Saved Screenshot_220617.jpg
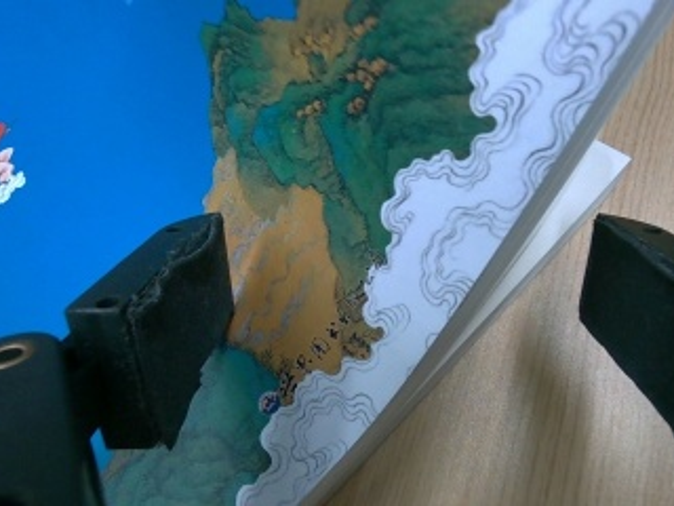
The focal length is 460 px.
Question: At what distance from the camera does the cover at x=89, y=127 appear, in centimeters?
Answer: Its depth is about 13.9 centimeters.

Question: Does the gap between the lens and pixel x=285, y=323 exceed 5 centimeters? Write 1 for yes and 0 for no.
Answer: 1

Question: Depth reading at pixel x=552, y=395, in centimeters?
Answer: It's about 10.8 centimeters away.

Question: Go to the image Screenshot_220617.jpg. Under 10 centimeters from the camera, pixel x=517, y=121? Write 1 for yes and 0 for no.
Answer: 1

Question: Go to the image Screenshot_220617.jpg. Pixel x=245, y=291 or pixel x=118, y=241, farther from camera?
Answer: It would be pixel x=118, y=241.

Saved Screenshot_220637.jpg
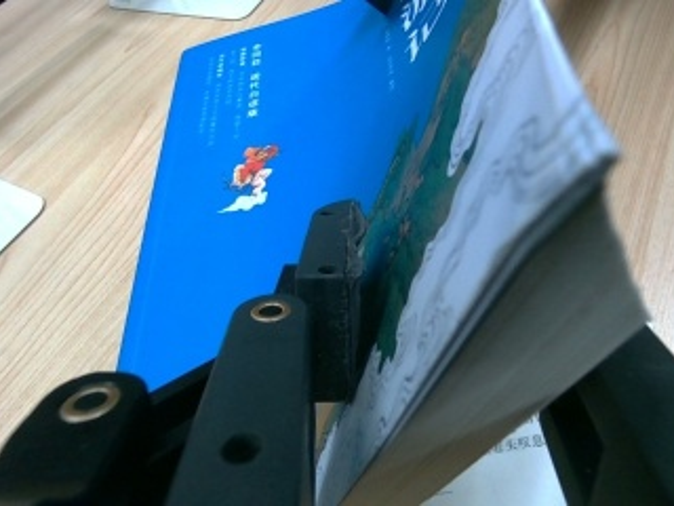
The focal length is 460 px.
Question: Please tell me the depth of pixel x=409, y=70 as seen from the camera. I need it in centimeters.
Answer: 16.4 centimeters from the camera.

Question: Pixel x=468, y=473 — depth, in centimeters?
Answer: Pixel x=468, y=473 sits about 13.9 centimeters away.

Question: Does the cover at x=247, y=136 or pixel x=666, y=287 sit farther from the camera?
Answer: The more distant is the cover at x=247, y=136.

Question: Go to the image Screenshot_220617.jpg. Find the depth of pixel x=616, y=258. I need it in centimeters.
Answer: Around 8.1 centimeters.

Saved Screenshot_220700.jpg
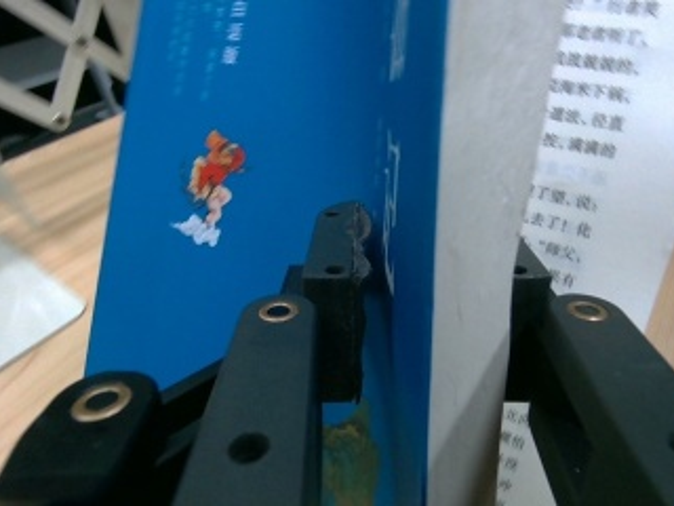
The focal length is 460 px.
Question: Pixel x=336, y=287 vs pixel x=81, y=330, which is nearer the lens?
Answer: Pixel x=336, y=287, by the look of it.

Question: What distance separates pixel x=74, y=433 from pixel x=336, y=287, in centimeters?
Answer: That's roughly 4.2 centimeters.

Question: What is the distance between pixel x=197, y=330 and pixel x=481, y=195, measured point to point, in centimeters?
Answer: Roughly 12.5 centimeters.

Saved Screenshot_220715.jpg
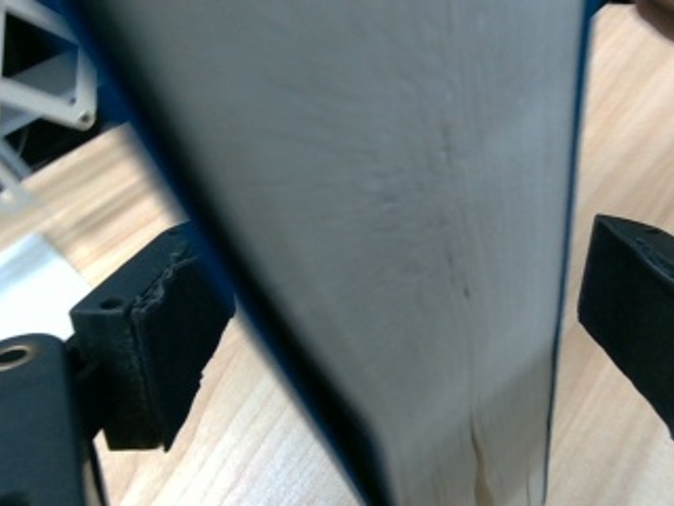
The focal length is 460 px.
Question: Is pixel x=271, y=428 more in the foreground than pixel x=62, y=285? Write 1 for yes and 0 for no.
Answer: 1

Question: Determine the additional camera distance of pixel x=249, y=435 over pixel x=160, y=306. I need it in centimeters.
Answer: Pixel x=249, y=435 sits 13.1 centimeters further back.

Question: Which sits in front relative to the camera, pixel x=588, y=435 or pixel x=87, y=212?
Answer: I'd say pixel x=588, y=435.

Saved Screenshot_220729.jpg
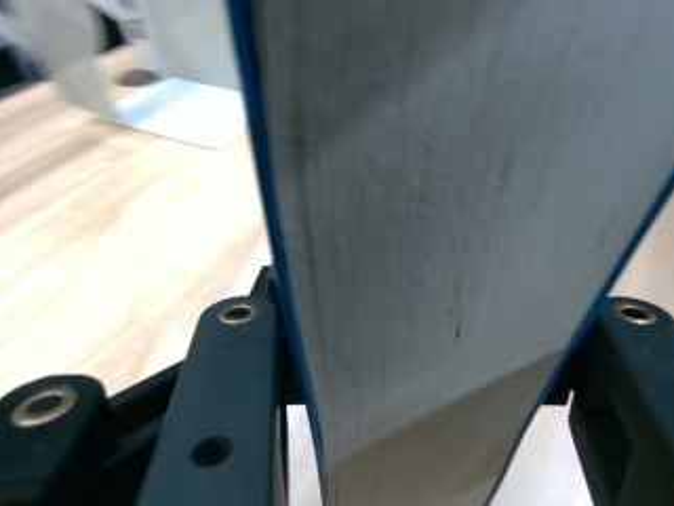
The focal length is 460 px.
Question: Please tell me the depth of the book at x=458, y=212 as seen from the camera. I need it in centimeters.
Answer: 5.1 centimeters from the camera.

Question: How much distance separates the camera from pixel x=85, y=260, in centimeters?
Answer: Approximately 28.4 centimeters.

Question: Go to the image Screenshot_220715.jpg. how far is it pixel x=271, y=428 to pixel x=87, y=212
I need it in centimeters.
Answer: Straight line: 26.6 centimeters.

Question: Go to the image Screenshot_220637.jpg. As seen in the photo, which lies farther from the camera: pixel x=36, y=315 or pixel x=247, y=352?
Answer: Pixel x=36, y=315 is farther.

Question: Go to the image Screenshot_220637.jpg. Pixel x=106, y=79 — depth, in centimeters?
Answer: Pixel x=106, y=79 sits about 31.1 centimeters away.

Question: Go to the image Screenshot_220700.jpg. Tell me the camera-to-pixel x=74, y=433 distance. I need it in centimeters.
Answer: I'd say 5.8 centimeters.

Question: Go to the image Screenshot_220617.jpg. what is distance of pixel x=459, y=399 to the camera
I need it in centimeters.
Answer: 11.2 centimeters.

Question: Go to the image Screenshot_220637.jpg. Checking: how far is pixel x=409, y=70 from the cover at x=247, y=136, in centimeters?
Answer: About 7.4 centimeters apart.

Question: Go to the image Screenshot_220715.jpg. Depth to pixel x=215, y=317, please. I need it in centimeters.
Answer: That's 9.6 centimeters.

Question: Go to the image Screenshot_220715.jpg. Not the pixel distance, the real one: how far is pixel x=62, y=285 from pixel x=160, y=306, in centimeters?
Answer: They're about 28.5 centimeters apart.

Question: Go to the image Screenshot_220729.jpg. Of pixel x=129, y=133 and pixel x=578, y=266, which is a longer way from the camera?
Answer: Pixel x=129, y=133, I'd say.

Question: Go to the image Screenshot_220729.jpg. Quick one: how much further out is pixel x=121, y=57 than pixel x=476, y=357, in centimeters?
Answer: Depth difference is 44.1 centimeters.

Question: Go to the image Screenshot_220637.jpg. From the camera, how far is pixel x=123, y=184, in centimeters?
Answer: 25.0 centimeters.

